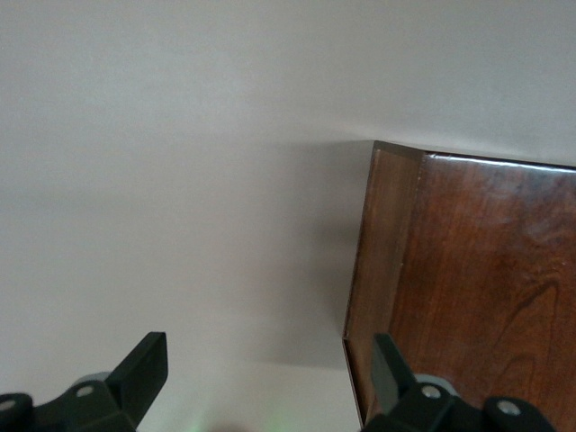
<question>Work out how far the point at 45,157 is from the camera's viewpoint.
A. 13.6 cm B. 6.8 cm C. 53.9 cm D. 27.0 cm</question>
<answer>C</answer>
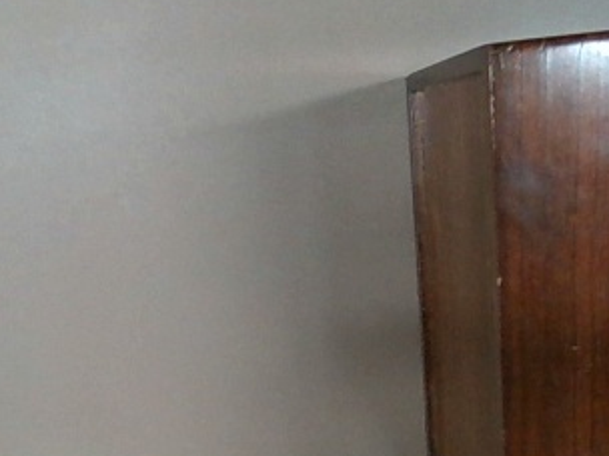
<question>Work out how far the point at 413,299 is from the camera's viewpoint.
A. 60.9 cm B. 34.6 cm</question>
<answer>A</answer>
